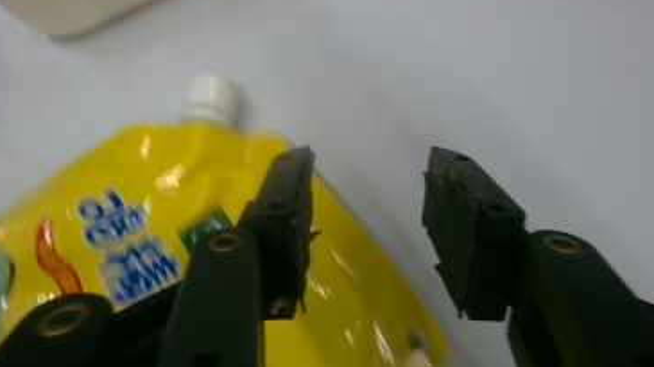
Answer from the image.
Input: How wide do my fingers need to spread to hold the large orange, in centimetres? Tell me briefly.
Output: I can't see the large orange here.
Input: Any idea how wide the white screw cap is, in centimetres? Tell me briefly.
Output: Roughly 2.4 centimeters.
